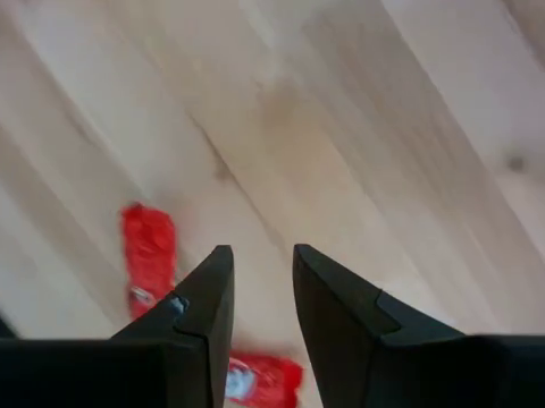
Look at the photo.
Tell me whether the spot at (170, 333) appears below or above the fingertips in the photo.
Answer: below
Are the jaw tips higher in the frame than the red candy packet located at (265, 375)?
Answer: yes
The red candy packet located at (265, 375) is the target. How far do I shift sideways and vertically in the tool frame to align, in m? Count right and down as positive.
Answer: (0.003, 0.091)
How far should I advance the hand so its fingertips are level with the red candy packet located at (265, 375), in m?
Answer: 0.047
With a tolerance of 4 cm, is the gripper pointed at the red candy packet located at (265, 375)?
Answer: no
